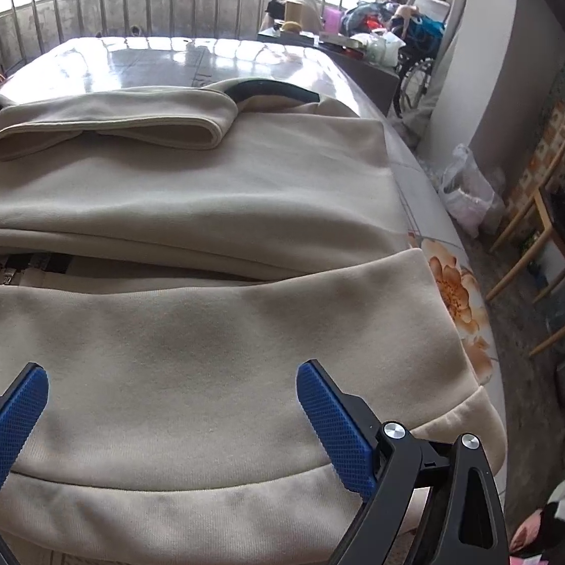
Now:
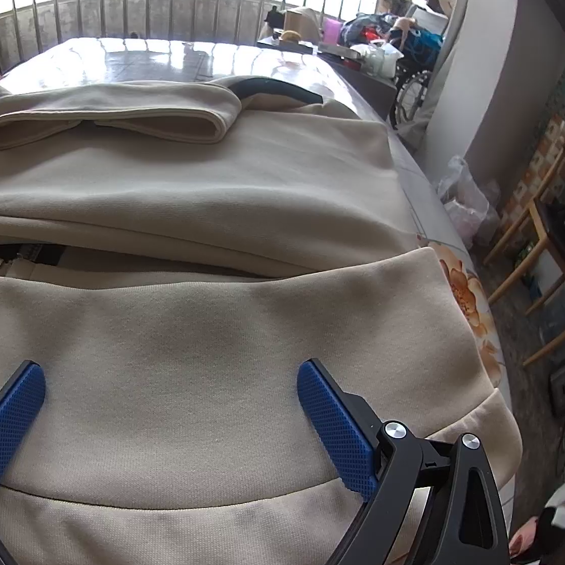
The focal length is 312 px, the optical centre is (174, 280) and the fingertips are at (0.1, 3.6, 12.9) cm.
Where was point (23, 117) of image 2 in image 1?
[27, 129]
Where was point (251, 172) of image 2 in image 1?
[243, 178]
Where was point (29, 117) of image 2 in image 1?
[33, 128]
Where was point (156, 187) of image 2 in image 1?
[154, 197]
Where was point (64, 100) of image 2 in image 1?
[65, 110]
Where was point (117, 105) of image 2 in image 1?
[116, 115]
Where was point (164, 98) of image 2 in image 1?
[161, 106]
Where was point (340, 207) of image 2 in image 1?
[329, 211]
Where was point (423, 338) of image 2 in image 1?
[408, 337]
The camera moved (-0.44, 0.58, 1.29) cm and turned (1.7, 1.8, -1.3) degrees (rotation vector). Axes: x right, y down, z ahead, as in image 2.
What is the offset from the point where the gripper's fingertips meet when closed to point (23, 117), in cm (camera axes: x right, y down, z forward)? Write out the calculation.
In image 1: (27, 129)
Lens distortion: too large to triangulate
Depth ≈ 16.7 cm
Right of the camera ≈ -10.0 cm
Down from the camera ≈ -10.8 cm
From the fingertips = (right, down, depth) - fingertips = (-10.0, -10.8, 16.7) - (0.1, 3.6, 12.9) = (-10.1, -14.4, 3.8) cm
Between the fingers? no
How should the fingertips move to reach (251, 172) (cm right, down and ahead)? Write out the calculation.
In image 1: (243, 178)
Lens distortion: too large to triangulate
Depth ≈ 16.0 cm
Right of the camera ≈ 4.2 cm
Down from the camera ≈ -5.9 cm
From the fingertips = (right, down, depth) - fingertips = (4.2, -5.9, 16.0) - (0.1, 3.6, 12.9) = (4.1, -9.5, 3.1) cm
Between the fingers? no
